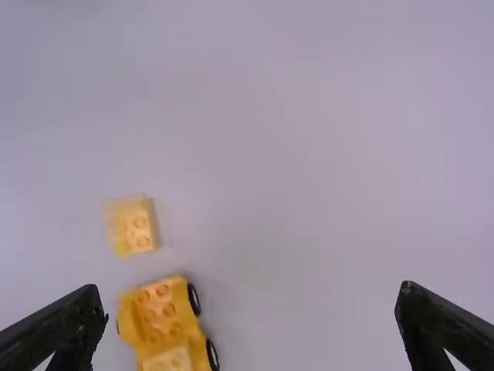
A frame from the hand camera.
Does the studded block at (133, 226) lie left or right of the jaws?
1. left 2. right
1. left
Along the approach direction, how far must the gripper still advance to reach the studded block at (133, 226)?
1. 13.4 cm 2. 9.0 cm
1. 13.4 cm
